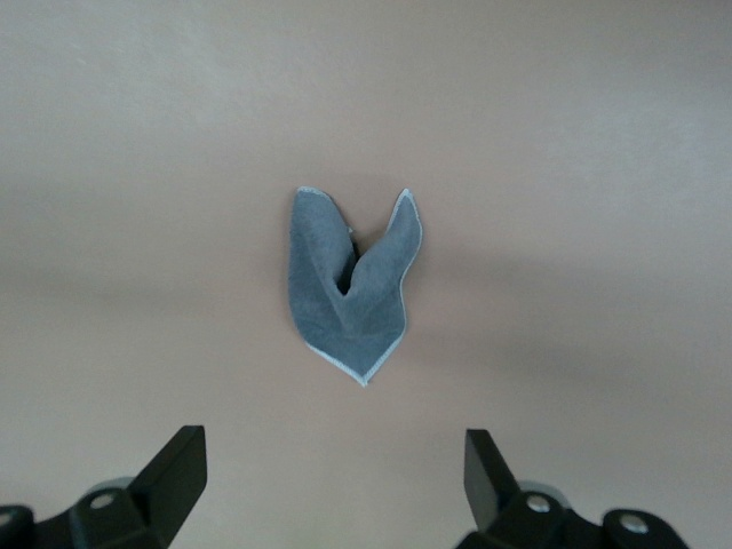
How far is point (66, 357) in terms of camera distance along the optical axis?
501 millimetres

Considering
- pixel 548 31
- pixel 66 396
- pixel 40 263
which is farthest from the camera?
pixel 66 396

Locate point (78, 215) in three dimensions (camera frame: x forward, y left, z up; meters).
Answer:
(0.457, 0.303, 0.063)

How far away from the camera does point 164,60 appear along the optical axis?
0.418m

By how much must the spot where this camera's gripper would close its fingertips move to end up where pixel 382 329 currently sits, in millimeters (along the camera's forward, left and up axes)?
(292, -25, 5)

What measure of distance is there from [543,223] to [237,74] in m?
0.340

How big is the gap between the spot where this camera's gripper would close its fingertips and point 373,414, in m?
0.372

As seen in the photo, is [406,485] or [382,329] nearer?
[382,329]

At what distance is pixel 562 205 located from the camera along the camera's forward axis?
455mm

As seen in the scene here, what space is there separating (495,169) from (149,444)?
51.0 cm

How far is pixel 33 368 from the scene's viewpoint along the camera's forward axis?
505 millimetres

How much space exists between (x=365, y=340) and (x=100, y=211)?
0.310 meters

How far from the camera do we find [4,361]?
502mm

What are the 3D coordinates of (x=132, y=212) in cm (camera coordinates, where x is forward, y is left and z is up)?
(45.7, 24.6, 6.7)

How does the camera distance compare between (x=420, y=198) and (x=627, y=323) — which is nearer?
(x=420, y=198)

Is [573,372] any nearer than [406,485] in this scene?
Yes

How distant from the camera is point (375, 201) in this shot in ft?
1.493

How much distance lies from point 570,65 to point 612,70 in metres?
0.041

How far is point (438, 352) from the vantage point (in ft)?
1.639

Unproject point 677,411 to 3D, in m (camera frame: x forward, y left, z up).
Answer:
(0.520, -0.366, -0.160)

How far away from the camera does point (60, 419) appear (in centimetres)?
52.2

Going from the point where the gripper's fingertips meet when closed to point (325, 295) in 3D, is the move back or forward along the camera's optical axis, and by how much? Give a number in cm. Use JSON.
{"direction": "forward", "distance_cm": 27.8}

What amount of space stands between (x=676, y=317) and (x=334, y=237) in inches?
15.38

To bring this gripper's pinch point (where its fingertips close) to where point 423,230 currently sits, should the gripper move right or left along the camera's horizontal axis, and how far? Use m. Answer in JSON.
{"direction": "right", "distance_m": 0.068}

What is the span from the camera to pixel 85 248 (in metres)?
0.467

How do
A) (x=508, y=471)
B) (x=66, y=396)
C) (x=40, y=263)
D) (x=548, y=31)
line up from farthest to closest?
1. (x=66, y=396)
2. (x=40, y=263)
3. (x=548, y=31)
4. (x=508, y=471)

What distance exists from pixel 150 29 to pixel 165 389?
379mm
